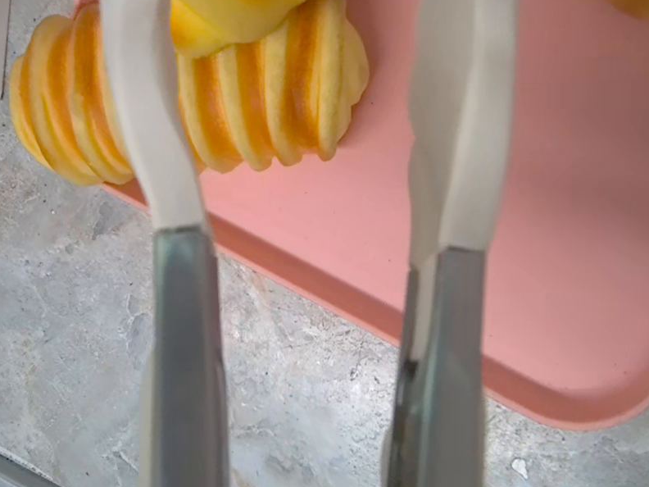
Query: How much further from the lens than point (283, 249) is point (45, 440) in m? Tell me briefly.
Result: Taking point (283, 249) as the reference, point (45, 440) is farther away by 0.055 m.
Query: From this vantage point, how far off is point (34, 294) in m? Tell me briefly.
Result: In camera coordinates, point (34, 294) has a depth of 0.280 m.
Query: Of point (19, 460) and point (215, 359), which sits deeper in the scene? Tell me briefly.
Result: Comparing point (215, 359) and point (19, 460), the more distant object is point (19, 460).
